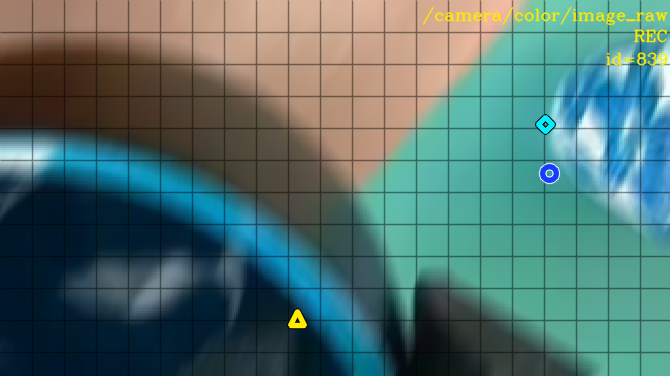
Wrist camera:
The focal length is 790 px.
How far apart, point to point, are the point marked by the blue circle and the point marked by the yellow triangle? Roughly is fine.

~11 inches

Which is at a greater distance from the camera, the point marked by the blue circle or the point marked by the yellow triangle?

the point marked by the blue circle

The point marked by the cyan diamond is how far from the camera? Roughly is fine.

~14 inches

